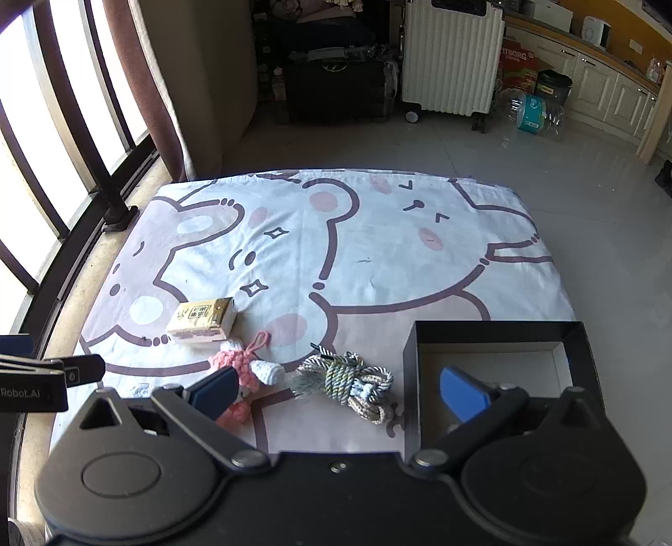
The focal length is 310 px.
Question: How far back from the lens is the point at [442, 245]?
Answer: 42.2 centimetres

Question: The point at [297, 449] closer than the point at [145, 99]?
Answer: yes

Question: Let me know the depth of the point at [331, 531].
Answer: 4.0 centimetres

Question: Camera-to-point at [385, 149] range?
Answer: 90.8 centimetres

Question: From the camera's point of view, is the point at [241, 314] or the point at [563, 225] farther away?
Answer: the point at [563, 225]

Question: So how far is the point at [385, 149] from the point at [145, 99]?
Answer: 70.9 centimetres

